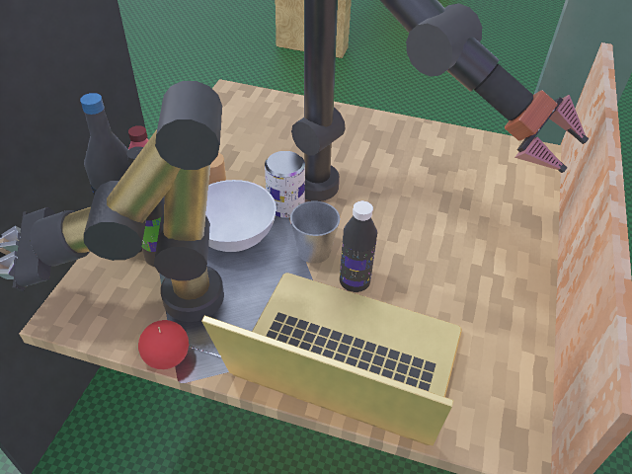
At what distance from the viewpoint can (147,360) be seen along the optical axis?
872mm

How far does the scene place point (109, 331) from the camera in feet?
3.129

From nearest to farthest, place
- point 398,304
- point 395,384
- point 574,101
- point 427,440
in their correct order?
point 395,384 < point 427,440 < point 398,304 < point 574,101

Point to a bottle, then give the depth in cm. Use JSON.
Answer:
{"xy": [358, 249], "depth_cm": 94.3}

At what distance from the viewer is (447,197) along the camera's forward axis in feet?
3.924

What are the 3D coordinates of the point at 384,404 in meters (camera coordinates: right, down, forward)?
(0.086, 0.210, 0.747)

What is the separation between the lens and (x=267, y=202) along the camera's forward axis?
110.3 centimetres

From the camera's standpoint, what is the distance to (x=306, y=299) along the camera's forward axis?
0.992 meters

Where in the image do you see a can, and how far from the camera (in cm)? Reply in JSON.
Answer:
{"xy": [285, 181], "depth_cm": 107.0}

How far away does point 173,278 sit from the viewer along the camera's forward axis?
899mm

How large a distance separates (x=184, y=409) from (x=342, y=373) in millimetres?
1086

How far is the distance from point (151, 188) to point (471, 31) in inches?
17.93

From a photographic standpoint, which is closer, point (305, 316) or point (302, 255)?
point (305, 316)

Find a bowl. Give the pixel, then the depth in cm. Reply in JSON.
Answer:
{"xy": [238, 214], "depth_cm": 113.3}

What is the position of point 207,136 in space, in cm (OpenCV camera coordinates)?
(-13.0, -12.0, 71.5)

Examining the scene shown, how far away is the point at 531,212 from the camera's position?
1.170m

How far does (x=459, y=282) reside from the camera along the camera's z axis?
104.2 centimetres

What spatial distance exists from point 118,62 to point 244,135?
1.400ft

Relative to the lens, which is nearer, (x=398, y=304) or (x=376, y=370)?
(x=376, y=370)

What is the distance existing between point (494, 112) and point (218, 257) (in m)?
2.009

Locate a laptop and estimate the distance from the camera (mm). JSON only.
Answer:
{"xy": [355, 343], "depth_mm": 934}
